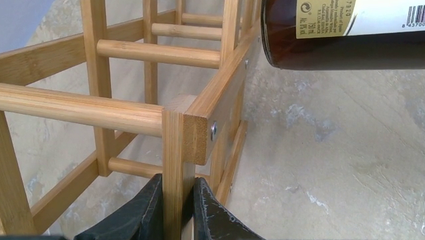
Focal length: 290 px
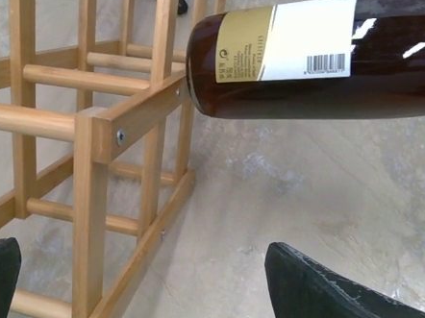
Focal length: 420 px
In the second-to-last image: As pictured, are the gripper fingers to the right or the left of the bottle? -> left
